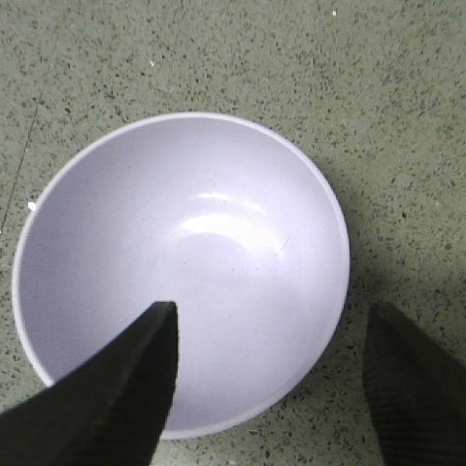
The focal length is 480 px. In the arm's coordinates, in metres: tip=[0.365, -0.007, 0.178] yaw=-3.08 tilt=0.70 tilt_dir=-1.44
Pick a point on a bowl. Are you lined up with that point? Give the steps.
Bowl: at (189, 223)
Where the gripper would land if it went straight down: (281, 354)
Offset right in the picture ~ -0.047 m
Offset up in the picture ~ 0.065 m
Picture right, in the arm's axes = (cos(yaw), sin(yaw)) = (cos(-3.08), sin(-3.08)) = (-0.998, -0.062)
Picture up, in the arm's axes = (-sin(yaw), cos(yaw)) = (0.062, -0.998)
Move = offset right * picture right + offset up * picture up = -0.047 * (-0.998, -0.062) + 0.065 * (0.062, -0.998) = (0.051, -0.062) m
New position = tip + move = (0.365, -0.007) + (0.051, -0.062) = (0.416, -0.069) m
Length of the move = sqrt(0.051**2 + (-0.062)**2) = 0.080 m
Lined up (within 0.02 m)? 0.080 >= 0.02, so no
